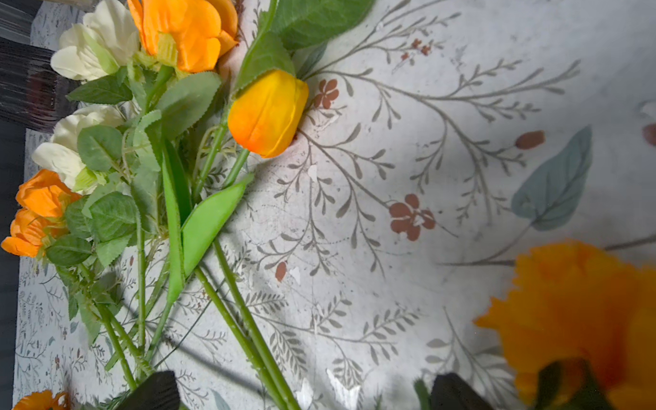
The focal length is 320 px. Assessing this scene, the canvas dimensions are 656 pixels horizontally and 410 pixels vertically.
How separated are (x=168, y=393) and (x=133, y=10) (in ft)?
0.744

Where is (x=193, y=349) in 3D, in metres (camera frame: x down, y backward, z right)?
(0.098, -0.227, -0.099)

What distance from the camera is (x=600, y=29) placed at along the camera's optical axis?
0.362 feet

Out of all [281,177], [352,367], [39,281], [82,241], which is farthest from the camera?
[39,281]

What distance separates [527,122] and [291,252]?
121mm

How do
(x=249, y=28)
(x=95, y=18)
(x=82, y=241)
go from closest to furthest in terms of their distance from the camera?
1. (x=249, y=28)
2. (x=95, y=18)
3. (x=82, y=241)

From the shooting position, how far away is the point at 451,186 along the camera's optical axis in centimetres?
13.4

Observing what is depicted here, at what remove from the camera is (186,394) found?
0.748 feet

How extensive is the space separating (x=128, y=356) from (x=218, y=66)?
0.251 meters

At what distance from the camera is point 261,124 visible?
157 mm

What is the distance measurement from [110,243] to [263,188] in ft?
0.498

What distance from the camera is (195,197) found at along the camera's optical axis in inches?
8.20

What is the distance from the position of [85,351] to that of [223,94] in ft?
1.080

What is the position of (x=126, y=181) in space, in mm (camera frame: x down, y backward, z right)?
(-19, -262, -172)

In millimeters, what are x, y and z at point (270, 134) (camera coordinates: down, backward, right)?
(-33, -160, -30)

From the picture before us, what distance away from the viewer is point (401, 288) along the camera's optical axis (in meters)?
0.143

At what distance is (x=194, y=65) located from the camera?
21.0 centimetres

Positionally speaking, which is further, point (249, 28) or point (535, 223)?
point (249, 28)

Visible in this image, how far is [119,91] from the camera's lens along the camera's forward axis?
26.9 cm

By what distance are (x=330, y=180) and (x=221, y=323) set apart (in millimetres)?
121

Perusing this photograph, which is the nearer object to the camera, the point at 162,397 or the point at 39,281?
the point at 162,397

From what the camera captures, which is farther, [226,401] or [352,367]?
[226,401]

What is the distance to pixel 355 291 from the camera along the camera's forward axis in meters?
0.156
